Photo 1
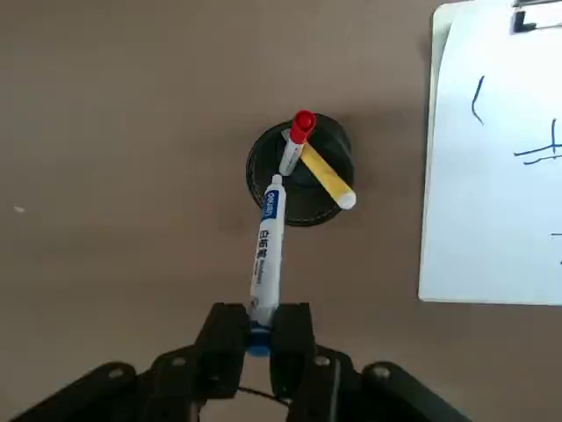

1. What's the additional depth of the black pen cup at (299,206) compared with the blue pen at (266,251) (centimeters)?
14.2 centimetres.
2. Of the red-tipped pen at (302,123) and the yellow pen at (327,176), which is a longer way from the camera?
The yellow pen.
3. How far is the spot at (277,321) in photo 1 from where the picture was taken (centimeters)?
12.9 centimetres.
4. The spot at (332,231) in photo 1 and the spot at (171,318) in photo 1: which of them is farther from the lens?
The spot at (171,318) in photo 1.
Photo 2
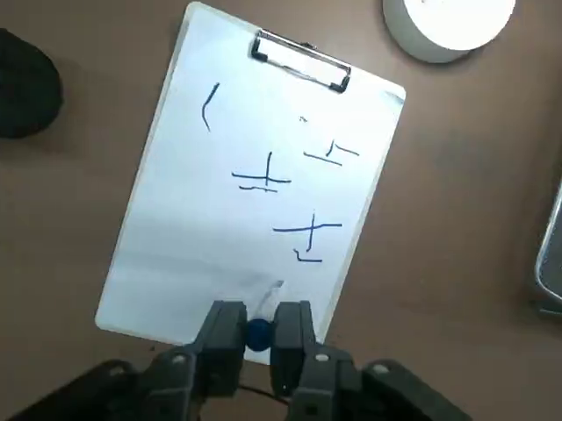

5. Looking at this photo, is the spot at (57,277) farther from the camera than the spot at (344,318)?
No.
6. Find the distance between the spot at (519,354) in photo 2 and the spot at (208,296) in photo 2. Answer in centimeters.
36.9 centimetres.
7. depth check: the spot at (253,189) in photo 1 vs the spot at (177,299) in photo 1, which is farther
The spot at (177,299) in photo 1.
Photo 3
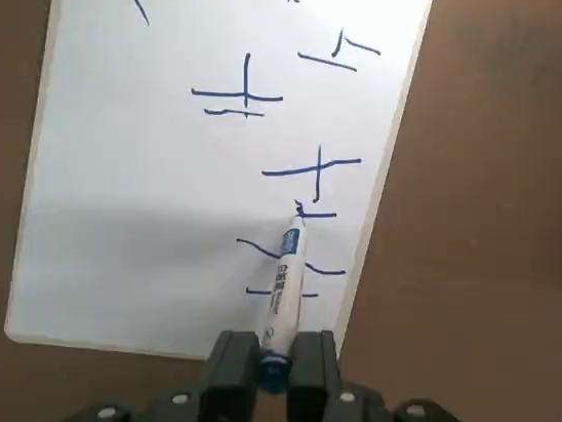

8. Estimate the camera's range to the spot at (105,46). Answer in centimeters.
23.6 centimetres.
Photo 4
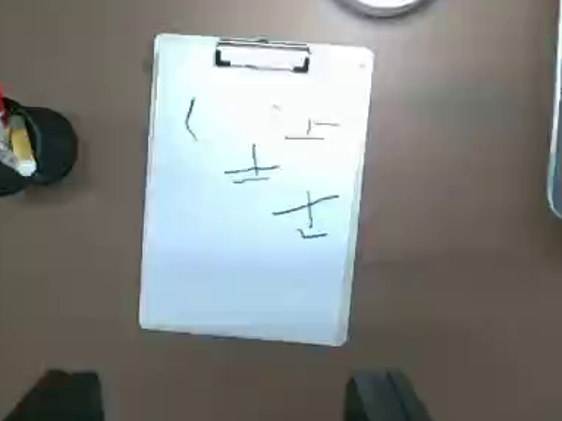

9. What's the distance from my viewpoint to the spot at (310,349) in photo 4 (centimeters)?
60.3 centimetres.
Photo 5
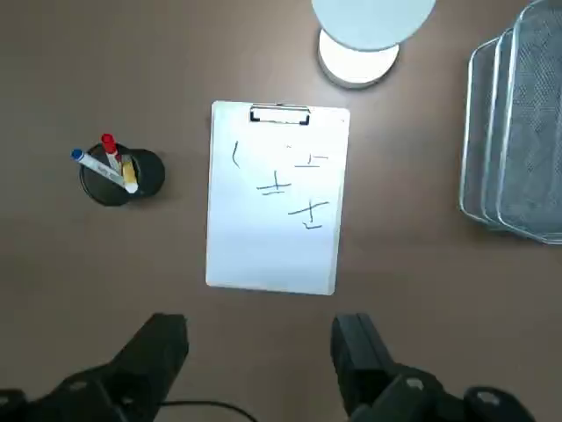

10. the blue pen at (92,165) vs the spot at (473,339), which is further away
The spot at (473,339).
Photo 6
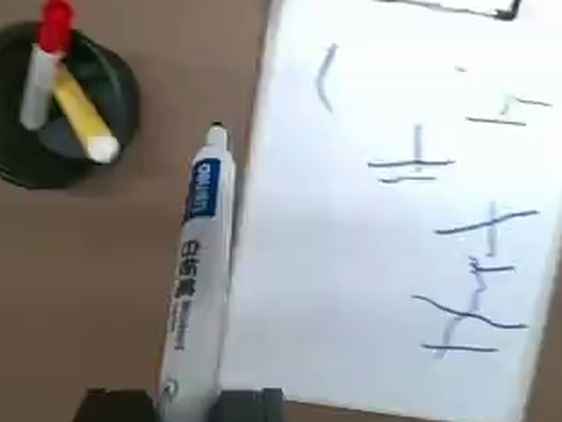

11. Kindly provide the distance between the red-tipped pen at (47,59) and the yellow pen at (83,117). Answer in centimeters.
3.5 centimetres.
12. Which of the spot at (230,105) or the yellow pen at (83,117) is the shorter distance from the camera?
The yellow pen at (83,117).
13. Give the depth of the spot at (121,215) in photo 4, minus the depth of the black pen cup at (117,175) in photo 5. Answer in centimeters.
8.4 centimetres.
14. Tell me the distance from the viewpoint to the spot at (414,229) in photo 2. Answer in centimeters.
35.7 centimetres.
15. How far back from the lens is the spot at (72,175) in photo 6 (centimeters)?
38.0 centimetres.
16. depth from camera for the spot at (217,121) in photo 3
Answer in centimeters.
25.4 centimetres.
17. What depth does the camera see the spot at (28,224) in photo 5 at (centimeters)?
59.1 centimetres.
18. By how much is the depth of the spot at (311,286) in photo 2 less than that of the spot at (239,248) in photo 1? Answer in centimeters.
8.7 centimetres.
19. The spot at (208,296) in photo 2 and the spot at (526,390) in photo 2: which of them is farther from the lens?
The spot at (526,390) in photo 2.
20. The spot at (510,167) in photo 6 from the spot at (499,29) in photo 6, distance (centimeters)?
9.1 centimetres.
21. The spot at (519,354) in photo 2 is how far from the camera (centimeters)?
39.9 centimetres.
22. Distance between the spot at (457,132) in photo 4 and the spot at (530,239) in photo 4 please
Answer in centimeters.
13.3 centimetres.
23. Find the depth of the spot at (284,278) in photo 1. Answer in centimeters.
43.5 centimetres.
